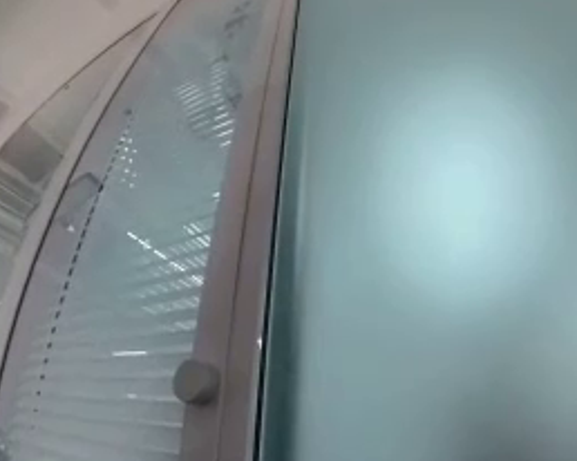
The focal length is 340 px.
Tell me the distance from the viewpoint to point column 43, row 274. Its depth is about 45.9cm.
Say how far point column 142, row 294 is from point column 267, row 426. About 18.8cm.
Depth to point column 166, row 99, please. Estimated at 56.9cm.
